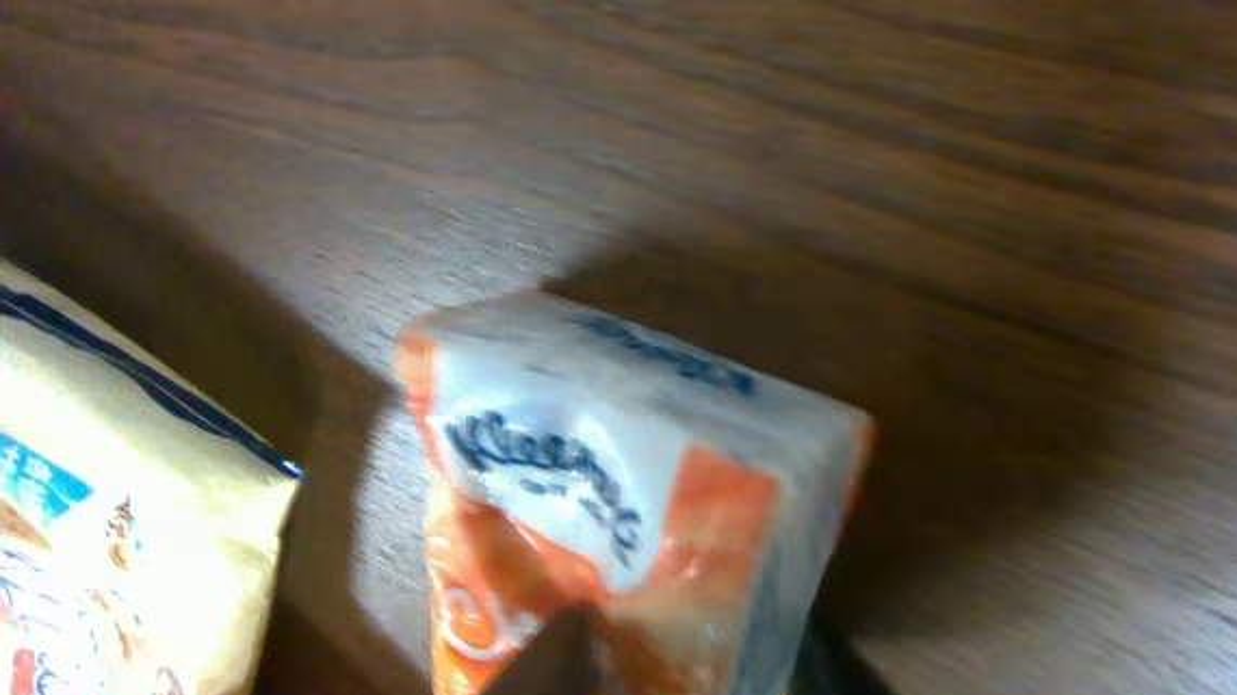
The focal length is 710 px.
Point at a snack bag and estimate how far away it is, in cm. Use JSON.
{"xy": [646, 468], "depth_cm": 7.2}
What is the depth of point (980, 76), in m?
0.07
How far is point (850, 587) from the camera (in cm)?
9.5
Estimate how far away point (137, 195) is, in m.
0.14
